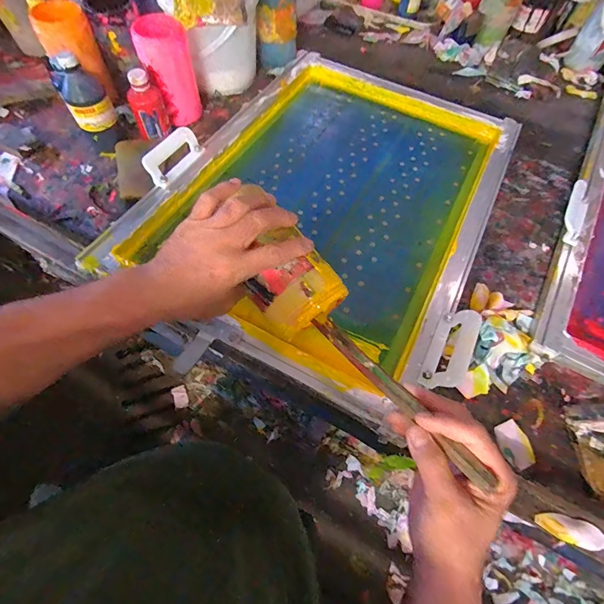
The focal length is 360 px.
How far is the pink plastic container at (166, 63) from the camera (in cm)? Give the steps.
Opposite edges: (151, 13), (189, 125)
Actual size: about 23.2 cm
Size in pixels = sqrt((189 - 151)^2 + (125 - 13)^2) = 118 px
Distance = focal length * actual size / size in pixels = 360 * 23.2 / 118 = 70.8 cm
